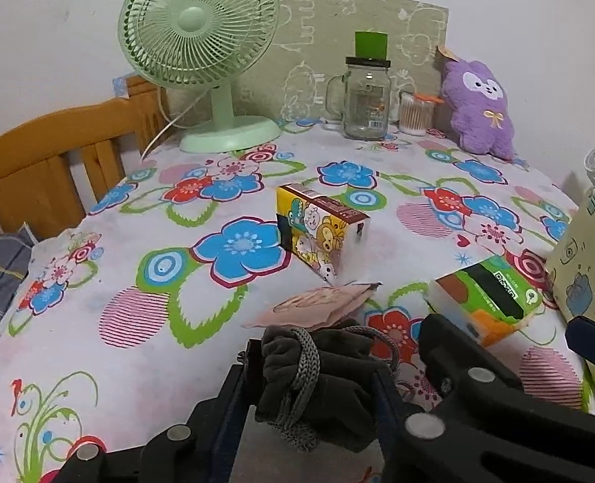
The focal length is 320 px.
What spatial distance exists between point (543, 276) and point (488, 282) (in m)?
0.10

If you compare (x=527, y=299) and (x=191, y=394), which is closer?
(x=191, y=394)

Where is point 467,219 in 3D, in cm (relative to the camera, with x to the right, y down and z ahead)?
(17.3, -2.7, 29.2)

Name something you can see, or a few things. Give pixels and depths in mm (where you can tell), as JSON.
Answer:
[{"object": "pink packet", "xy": [315, 305]}, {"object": "glass jar", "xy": [366, 92]}, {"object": "green fan", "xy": [200, 51], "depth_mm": 345}, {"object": "wooden chair", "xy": [46, 164]}, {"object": "small cartoon carton", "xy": [319, 231], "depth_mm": 205}, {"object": "purple plush", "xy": [479, 107], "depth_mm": 463}]

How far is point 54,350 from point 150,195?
0.23 metres

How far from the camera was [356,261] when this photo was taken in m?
0.21

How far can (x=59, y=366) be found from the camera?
6.28 inches

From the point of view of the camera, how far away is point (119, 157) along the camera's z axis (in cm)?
62.5

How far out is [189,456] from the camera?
0.06 m

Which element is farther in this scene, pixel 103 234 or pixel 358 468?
pixel 103 234

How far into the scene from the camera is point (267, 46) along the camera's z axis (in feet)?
1.23

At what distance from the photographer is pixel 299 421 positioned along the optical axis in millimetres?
97

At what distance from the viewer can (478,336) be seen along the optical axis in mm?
158

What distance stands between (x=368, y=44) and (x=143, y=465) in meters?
0.53

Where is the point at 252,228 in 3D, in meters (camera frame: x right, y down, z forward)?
(-0.039, -0.012, 0.281)

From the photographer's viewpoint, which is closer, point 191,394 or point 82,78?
point 191,394

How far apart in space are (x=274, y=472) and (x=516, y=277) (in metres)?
0.20

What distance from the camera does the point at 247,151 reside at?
1.507 ft
